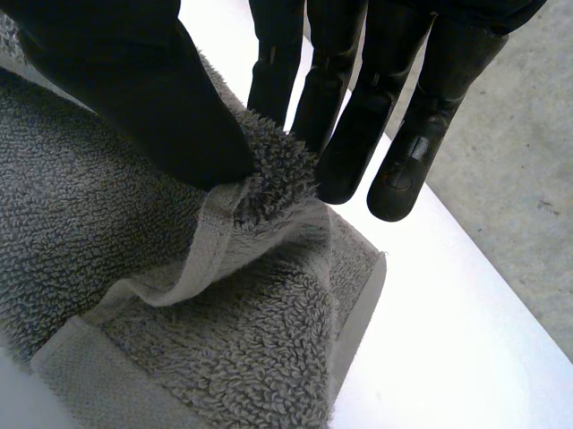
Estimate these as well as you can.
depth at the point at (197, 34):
405 millimetres
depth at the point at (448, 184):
549 millimetres
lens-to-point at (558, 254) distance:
490 millimetres
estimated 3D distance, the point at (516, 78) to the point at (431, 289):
317 millimetres
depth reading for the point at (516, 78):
473 millimetres
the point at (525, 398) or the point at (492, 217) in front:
the point at (525, 398)
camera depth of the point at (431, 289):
394 millimetres
